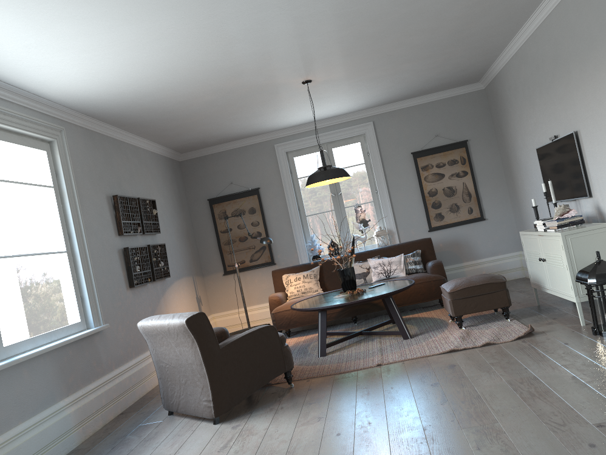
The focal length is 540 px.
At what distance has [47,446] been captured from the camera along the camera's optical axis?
3664 mm

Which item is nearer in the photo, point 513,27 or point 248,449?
point 248,449

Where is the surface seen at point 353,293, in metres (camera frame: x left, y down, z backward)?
(-0.51, 0.67, -5.47)

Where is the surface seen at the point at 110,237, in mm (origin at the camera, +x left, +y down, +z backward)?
(1890, 95, -5284)

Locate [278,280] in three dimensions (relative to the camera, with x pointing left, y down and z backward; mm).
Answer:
(326, 707, -7134)

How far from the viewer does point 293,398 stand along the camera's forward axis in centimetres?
399

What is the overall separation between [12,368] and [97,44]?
7.34 ft

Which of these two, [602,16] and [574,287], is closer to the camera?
[602,16]

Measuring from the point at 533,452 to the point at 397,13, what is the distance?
10.9 ft

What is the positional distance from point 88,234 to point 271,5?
264 cm

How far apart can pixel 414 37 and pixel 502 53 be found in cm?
170

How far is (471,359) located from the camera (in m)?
4.02

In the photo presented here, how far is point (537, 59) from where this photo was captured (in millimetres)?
5353

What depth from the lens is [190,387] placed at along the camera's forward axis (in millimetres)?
3941

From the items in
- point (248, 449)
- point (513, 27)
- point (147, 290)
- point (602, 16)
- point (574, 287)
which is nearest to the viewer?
point (248, 449)

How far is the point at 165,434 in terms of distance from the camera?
382cm

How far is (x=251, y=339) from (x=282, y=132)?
4.29 metres

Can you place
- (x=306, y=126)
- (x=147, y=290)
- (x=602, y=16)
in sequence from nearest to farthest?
(x=602, y=16) < (x=147, y=290) < (x=306, y=126)

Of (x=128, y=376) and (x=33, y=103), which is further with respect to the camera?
(x=128, y=376)

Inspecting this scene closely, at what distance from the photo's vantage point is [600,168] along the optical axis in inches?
177

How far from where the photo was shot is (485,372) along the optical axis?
143 inches

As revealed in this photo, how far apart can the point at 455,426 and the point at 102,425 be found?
2921 millimetres

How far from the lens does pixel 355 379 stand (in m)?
4.14
